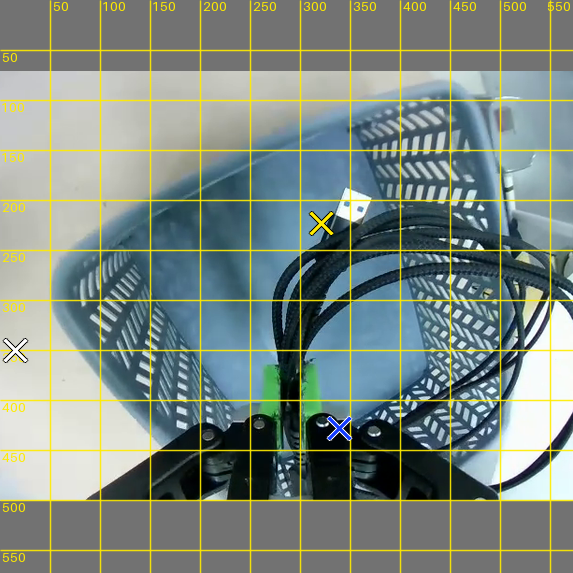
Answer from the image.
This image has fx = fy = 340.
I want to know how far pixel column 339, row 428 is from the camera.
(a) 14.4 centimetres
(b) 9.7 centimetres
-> b
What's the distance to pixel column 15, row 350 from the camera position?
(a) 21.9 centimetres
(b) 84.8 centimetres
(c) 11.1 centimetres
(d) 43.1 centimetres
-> a
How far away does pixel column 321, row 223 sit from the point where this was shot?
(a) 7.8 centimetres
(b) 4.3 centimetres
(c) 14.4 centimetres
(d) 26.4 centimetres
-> d
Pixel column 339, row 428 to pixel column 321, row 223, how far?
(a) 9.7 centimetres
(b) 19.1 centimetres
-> b
